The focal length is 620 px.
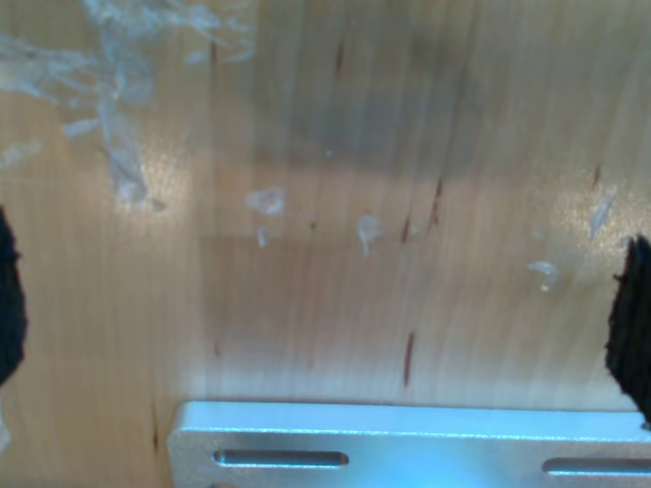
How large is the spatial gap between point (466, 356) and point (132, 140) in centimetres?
8.2

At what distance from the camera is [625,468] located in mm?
150

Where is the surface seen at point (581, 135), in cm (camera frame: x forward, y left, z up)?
(10.9, -4.3, 1.9)

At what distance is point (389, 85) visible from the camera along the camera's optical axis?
104mm

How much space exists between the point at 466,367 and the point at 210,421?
0.06m

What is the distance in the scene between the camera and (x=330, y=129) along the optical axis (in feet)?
0.35

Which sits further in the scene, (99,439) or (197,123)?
(99,439)

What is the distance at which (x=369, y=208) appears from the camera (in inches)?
4.59

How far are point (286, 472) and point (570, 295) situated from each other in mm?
77

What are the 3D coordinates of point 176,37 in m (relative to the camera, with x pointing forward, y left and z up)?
(0.100, 0.025, 0.033)

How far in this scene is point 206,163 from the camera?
112 millimetres

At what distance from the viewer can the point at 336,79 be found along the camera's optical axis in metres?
0.10

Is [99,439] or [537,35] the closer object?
[537,35]

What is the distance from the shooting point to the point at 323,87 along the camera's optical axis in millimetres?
104

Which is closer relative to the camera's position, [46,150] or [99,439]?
[46,150]

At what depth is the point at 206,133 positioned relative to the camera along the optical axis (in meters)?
0.11

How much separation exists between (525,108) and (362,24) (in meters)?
0.03

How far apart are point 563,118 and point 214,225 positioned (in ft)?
0.22

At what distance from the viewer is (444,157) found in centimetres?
11.1

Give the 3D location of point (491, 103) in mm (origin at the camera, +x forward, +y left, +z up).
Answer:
(106, -27, 24)

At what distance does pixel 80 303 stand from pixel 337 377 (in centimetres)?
5.7
